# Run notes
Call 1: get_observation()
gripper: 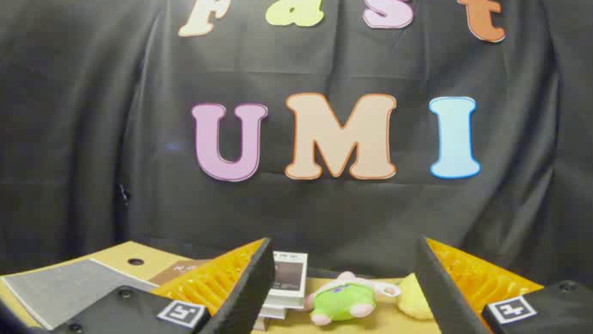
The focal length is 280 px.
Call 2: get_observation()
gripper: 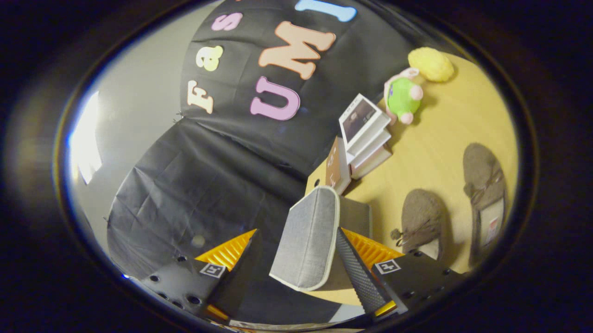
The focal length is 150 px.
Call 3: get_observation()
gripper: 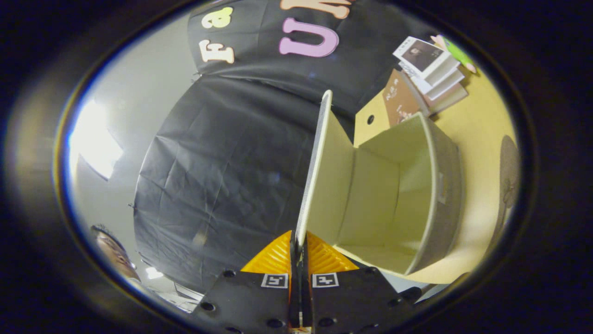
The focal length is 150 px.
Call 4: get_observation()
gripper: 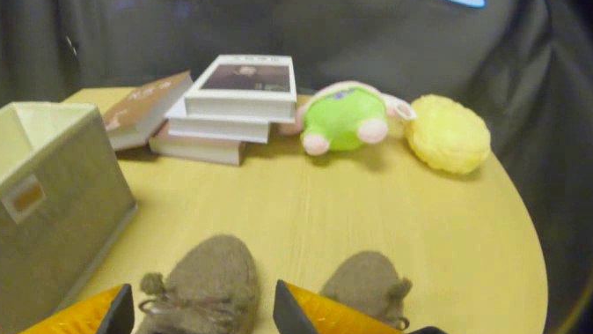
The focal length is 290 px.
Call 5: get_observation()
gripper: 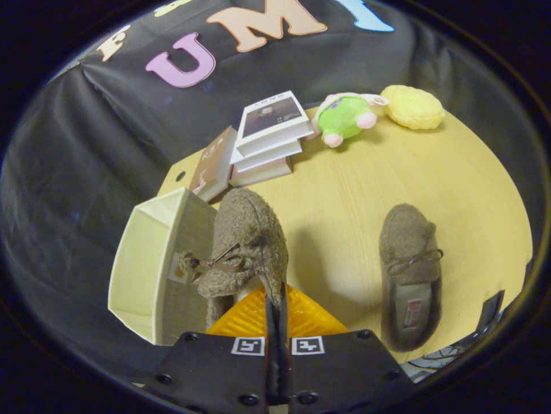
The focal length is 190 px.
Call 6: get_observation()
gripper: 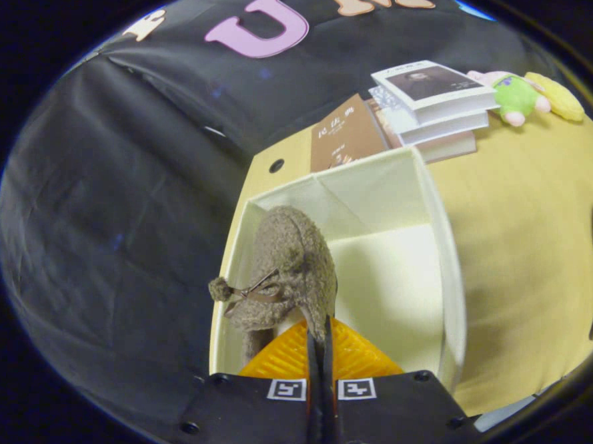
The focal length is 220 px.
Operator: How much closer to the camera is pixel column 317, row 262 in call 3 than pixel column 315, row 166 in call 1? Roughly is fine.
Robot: 35 inches
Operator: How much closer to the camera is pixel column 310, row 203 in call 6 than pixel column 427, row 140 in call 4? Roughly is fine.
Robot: 8 inches
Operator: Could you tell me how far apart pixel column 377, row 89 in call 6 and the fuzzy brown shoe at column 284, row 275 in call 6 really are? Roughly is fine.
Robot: 21 inches
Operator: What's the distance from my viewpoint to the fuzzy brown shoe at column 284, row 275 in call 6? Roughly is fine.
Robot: 5 inches
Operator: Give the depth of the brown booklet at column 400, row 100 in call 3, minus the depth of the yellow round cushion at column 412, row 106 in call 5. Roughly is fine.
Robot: 3 inches
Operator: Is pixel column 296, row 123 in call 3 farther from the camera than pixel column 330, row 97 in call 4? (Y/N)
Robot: Y
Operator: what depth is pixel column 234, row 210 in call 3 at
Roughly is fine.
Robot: 29 inches
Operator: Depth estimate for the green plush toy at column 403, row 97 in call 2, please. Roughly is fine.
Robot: 11 inches
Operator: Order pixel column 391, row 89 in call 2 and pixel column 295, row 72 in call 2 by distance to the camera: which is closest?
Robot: Pixel column 391, row 89 in call 2
